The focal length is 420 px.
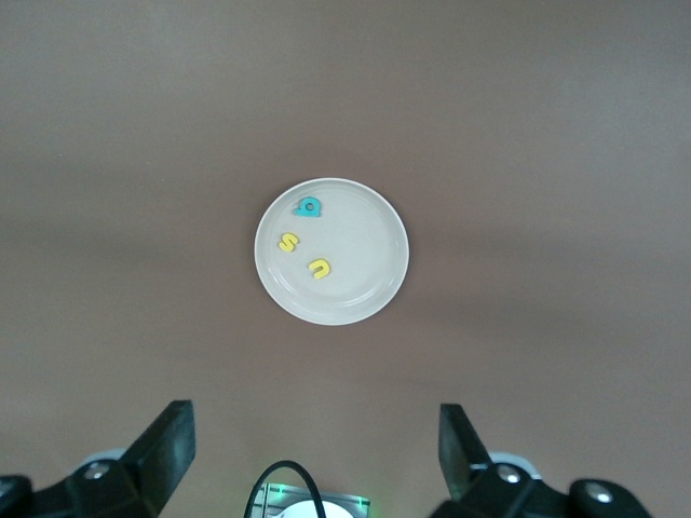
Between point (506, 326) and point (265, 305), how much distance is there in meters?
0.342

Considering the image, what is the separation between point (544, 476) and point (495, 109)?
1.866ft

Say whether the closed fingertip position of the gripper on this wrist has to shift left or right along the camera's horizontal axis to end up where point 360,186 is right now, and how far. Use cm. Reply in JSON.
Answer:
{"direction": "right", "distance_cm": 2.5}

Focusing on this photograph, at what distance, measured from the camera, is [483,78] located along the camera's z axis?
19.28 inches

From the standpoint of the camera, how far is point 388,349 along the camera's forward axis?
1.982 ft

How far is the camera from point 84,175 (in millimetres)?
540

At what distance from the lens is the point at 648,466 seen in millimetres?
647

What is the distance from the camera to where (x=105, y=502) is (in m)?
0.095

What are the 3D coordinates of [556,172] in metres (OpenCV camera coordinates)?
(0.261, -0.111, 0.520)

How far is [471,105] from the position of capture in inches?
19.66

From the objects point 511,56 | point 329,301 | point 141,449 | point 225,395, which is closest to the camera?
point 141,449

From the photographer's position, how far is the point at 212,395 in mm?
641

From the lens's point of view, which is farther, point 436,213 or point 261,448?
point 261,448

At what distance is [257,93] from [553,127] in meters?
0.361

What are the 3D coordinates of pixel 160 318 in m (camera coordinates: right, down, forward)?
(-0.272, 0.084, 0.603)

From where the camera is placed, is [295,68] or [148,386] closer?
[295,68]

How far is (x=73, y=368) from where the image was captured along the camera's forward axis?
0.634 meters

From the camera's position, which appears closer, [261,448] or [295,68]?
[295,68]

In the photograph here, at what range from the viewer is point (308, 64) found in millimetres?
491

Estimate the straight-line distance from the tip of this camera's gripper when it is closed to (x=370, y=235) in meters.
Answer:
0.398

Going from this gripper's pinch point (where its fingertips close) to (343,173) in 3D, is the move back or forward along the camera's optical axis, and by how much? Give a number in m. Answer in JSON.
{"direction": "forward", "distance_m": 0.365}

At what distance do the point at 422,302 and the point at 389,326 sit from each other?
2.30 inches

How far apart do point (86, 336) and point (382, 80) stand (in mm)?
553

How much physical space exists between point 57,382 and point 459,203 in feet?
2.160

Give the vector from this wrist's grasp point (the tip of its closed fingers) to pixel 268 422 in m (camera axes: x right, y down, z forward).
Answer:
(-0.114, 0.193, 0.488)

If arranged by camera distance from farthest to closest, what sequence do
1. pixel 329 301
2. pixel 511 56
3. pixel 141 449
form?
pixel 329 301
pixel 511 56
pixel 141 449

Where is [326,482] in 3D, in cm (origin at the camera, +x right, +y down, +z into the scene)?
(-3.6, 36.6, 68.4)
